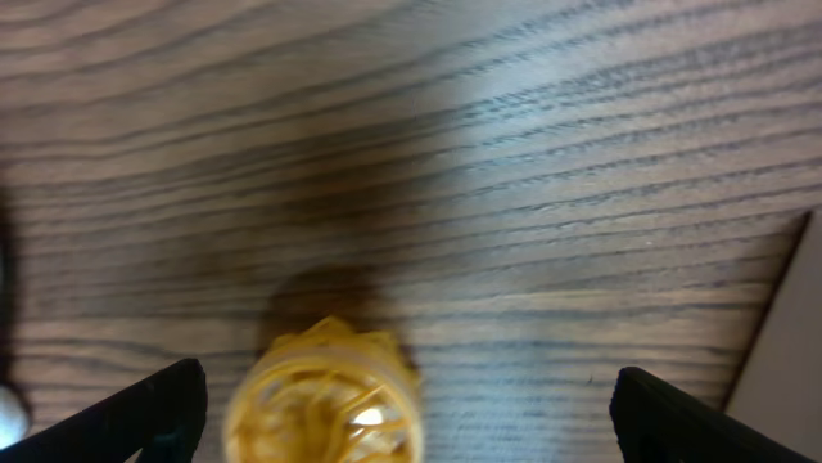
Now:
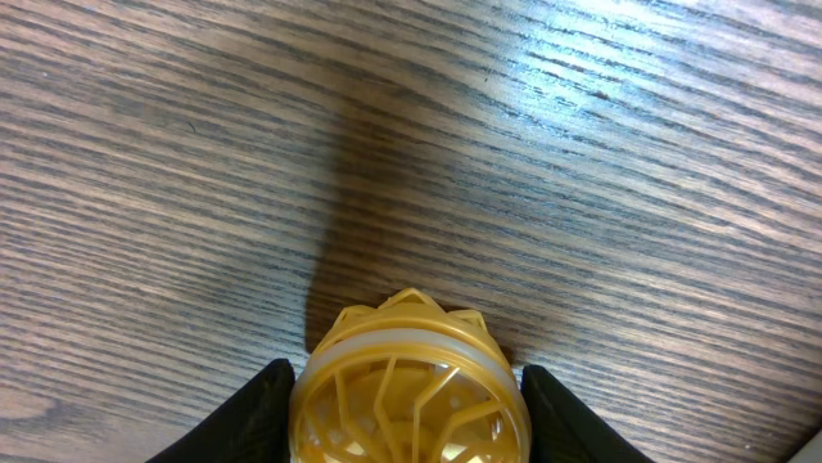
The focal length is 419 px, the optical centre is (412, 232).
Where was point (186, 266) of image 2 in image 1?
out of view
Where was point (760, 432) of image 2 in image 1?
out of view
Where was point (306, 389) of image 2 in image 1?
moved
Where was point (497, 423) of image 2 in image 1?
moved
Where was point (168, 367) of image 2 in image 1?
out of view
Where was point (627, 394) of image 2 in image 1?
out of view
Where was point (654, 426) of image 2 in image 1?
out of view
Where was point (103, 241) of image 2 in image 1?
out of view
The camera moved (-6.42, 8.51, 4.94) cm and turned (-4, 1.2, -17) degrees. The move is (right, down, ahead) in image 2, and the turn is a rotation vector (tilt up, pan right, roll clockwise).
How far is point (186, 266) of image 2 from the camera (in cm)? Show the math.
Same point in image 1: out of view, so can't triangulate
Depth ≈ 10.2 cm
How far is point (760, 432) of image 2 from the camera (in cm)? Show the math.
Same point in image 1: out of view, so can't triangulate
Depth ≈ 10.5 cm
